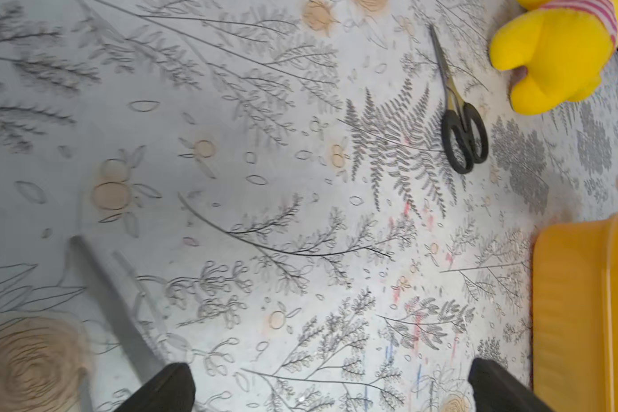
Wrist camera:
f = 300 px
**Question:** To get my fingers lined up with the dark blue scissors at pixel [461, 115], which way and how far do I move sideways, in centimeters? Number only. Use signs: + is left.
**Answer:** -11.7

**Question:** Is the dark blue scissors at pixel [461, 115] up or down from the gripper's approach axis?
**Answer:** up

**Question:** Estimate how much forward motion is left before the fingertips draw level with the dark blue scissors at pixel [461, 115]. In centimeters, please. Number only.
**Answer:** 20.0

